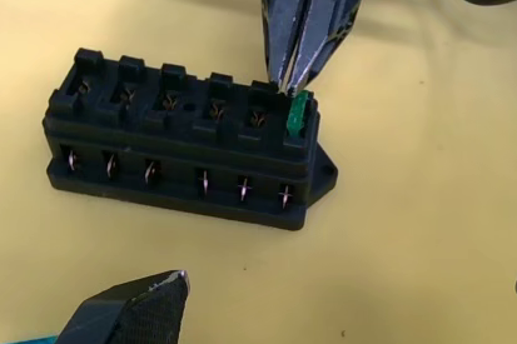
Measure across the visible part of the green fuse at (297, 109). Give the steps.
True size ~ 1.5 cm
Opposite edges: (293, 136), (301, 93)
Apparent size = sqrt((301 - 293)**2 + (136 - 93)**2) = 44 px
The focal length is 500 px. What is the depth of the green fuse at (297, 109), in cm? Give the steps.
Depth = focal length * true size / apparent size = 500 * 1.5 / 44 = 17.0 cm
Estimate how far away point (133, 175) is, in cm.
17.9
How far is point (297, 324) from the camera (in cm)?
16.3
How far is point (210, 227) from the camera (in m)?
0.182
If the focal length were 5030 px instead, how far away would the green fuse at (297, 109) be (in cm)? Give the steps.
Depth = focal length * true size / apparent size = 5030 * 1.5 / 44 = 171.5 cm
